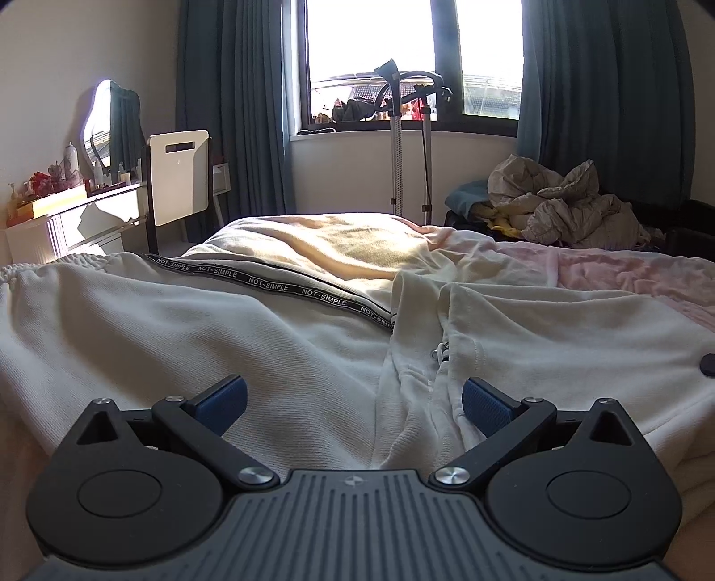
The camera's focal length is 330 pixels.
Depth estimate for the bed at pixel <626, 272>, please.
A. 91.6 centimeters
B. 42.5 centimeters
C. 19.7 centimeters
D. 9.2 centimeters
B
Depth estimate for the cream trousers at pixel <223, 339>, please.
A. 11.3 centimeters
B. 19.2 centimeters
B
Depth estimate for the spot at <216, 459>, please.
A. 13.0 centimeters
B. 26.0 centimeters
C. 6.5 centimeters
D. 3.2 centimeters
C
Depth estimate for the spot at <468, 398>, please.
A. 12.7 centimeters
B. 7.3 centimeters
A
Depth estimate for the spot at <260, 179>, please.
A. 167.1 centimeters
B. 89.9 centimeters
A
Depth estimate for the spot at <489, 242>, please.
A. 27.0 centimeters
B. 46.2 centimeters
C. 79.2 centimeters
B
